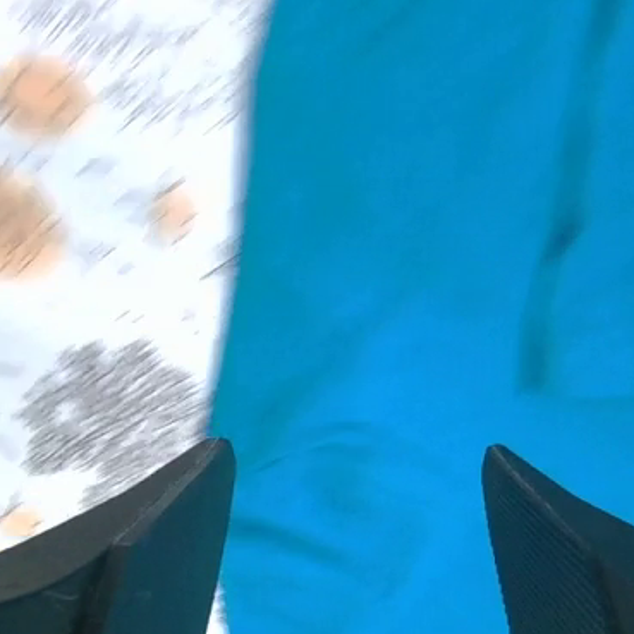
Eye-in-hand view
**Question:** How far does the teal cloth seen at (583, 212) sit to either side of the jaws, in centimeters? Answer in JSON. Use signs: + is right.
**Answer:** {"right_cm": 7.7}

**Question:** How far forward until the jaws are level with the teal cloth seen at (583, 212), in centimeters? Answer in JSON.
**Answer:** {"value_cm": 10.6}

